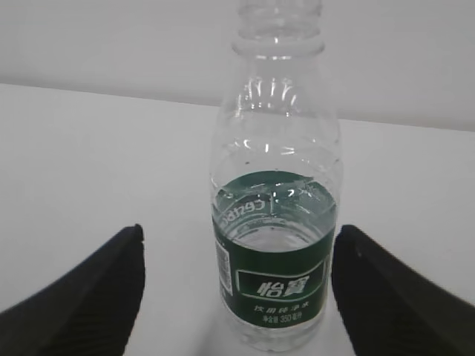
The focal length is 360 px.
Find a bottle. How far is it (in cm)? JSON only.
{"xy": [276, 174], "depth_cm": 15.9}
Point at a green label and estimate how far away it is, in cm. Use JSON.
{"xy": [274, 289], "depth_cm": 16.4}
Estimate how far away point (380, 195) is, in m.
0.304
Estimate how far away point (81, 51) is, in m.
0.510
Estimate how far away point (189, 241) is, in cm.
26.9
